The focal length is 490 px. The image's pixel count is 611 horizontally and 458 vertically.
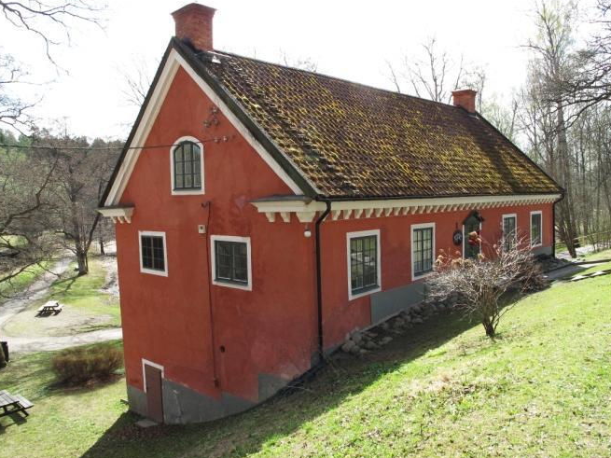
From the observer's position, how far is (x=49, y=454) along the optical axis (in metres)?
14.3

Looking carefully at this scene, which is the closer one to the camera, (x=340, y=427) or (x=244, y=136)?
(x=340, y=427)

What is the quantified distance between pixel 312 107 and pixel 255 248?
4749mm

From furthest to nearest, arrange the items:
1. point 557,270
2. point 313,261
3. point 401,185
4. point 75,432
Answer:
point 557,270 > point 75,432 > point 401,185 > point 313,261

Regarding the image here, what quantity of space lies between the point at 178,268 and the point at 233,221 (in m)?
2.87

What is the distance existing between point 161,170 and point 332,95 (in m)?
5.78

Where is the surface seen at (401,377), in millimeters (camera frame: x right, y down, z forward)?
(1804, 2785, 9202)

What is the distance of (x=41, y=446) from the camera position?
1497 cm

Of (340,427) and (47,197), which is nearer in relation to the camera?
(340,427)

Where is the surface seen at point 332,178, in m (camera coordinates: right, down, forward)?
(0.62, -1.15, 11.18)

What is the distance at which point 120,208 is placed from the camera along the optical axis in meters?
15.4

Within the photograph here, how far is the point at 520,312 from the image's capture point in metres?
12.8

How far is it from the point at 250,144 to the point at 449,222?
6970 millimetres

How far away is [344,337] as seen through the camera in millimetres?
11783

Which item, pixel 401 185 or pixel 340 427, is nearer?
pixel 340 427

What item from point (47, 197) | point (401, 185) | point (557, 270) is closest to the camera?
point (401, 185)

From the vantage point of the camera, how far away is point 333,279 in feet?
37.2

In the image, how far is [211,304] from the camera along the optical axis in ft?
42.7

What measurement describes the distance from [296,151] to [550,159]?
25696 millimetres

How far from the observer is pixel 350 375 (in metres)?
10.4

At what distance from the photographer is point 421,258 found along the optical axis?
14221 millimetres

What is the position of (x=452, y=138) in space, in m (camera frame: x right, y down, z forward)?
(5.59, -3.43, 18.58)

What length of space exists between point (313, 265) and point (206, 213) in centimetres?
368
